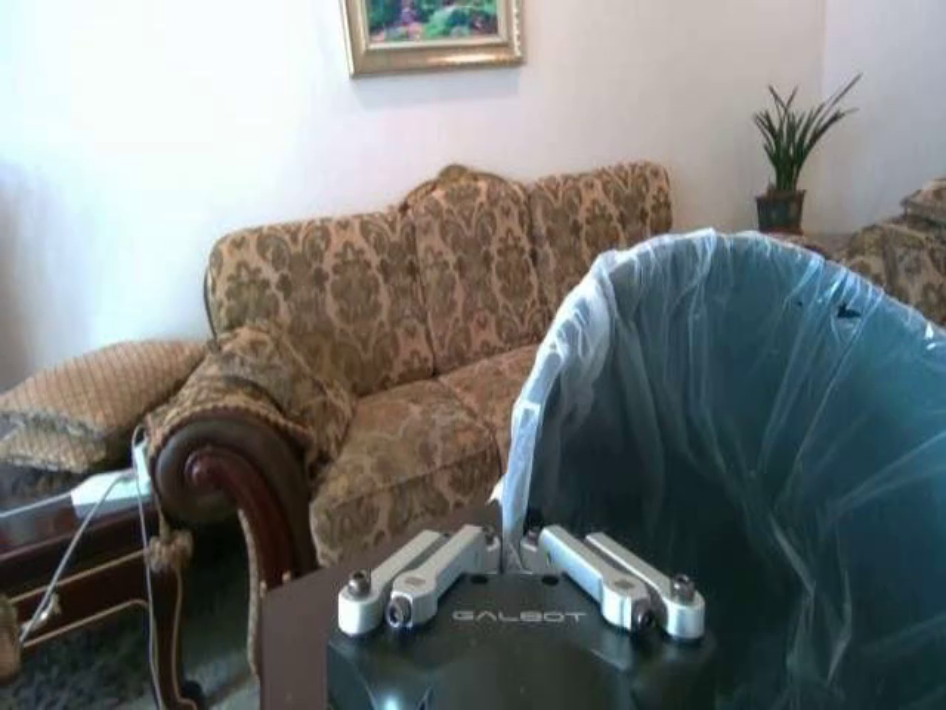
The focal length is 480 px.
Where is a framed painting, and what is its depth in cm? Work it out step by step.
Position in the image: (395, 36)
Endpoints: (346, 38), (520, 31)
Size in pixels = √((520 - 346)² + (38 - 31)²) = 174 px
Real size ≈ 81.0 cm
Distance from the camera = focal length · real size / size in pixels = 480 · 81.0 / 174 = 223.4 cm
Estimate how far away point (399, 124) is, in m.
2.136
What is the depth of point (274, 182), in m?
1.972
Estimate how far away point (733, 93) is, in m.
2.832
